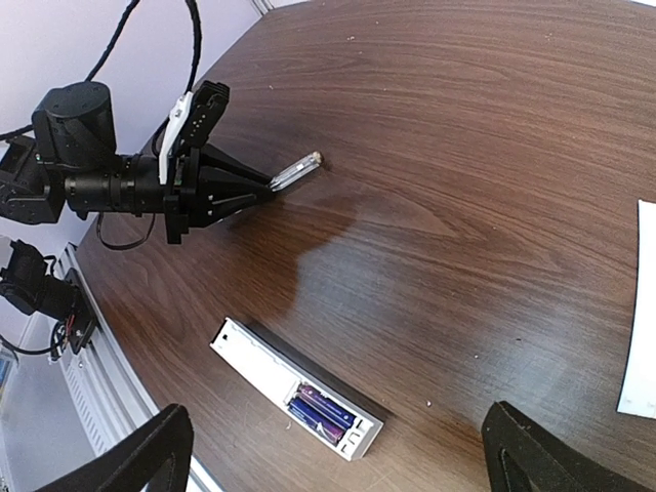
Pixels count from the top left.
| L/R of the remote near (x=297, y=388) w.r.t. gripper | left |
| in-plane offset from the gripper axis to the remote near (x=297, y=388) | left 26 mm, then down 91 mm |
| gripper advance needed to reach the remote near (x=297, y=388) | 101 mm |
